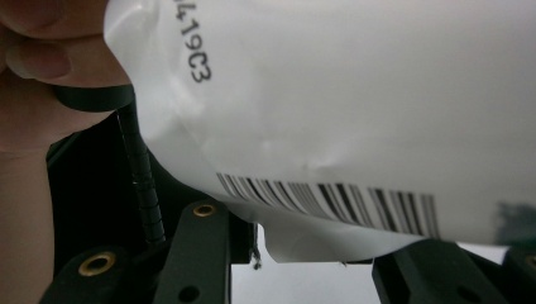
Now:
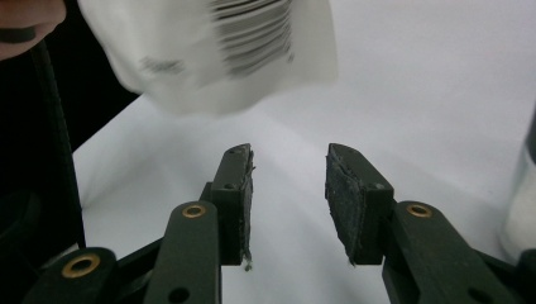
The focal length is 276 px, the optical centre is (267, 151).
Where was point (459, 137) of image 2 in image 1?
out of view
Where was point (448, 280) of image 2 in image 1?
on the gripper
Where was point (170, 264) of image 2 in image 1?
on the gripper
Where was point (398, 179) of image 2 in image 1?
out of view
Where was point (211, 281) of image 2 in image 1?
on the gripper
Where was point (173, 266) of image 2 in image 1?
on the gripper
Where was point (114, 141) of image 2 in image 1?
hidden
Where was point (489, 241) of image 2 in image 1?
out of view
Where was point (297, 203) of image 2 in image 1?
out of view
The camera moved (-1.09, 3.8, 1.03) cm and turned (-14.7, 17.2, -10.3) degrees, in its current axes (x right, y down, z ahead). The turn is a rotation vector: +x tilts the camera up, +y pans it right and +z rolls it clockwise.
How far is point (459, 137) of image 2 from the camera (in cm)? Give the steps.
In image 1: out of view, so can't triangulate
Depth ≈ 15.6 cm
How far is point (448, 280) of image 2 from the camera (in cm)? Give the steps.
In image 1: it moves with the camera, so can't triangulate
Depth ≈ 4.9 cm
